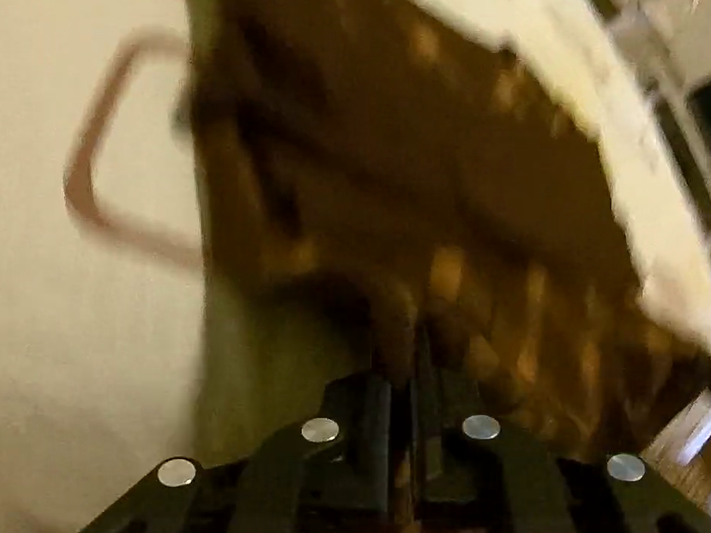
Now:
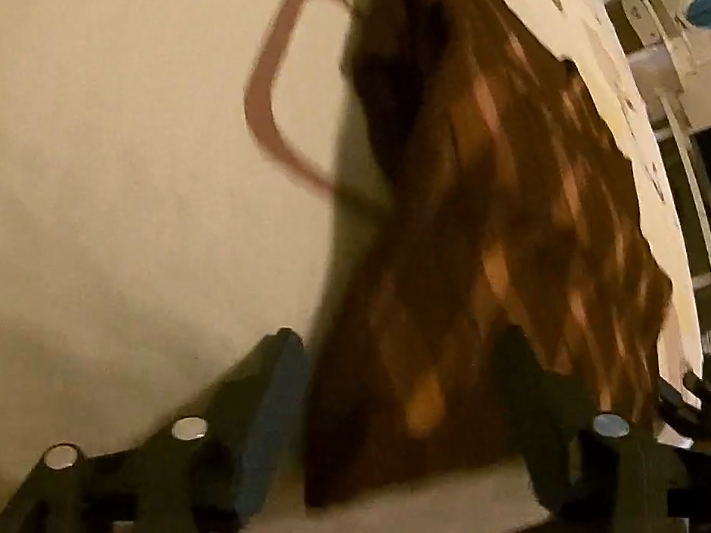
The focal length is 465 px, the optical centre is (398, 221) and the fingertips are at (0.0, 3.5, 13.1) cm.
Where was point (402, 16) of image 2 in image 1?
[242, 53]
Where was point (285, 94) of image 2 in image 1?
[108, 165]
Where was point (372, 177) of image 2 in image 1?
[217, 226]
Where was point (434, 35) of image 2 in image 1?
[276, 67]
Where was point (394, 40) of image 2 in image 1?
[229, 81]
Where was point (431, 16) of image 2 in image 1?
[266, 41]
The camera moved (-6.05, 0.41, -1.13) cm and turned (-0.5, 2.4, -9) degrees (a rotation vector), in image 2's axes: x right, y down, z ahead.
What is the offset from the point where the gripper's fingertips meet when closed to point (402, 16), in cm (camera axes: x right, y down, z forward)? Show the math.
Match in image 1: (242, 53)
Lens distortion: too large to triangulate
Depth ≈ 18.3 cm
Right of the camera ≈ 0.2 cm
Down from the camera ≈ -8.7 cm
From the fingertips = (right, down, depth) - fingertips = (0.2, -8.7, 18.3) - (0.0, 3.5, 13.1) = (0.2, -12.2, 5.2) cm
Between the fingers? no
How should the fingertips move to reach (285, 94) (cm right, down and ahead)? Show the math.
Match in image 1: (108, 165)
Lens distortion: too large to triangulate
Depth ≈ 13.5 cm
Right of the camera ≈ -3.4 cm
Down from the camera ≈ -3.9 cm
From the fingertips = (right, down, depth) - fingertips = (-3.4, -3.9, 13.5) - (0.0, 3.5, 13.1) = (-3.4, -7.4, 0.4) cm
Between the fingers? no
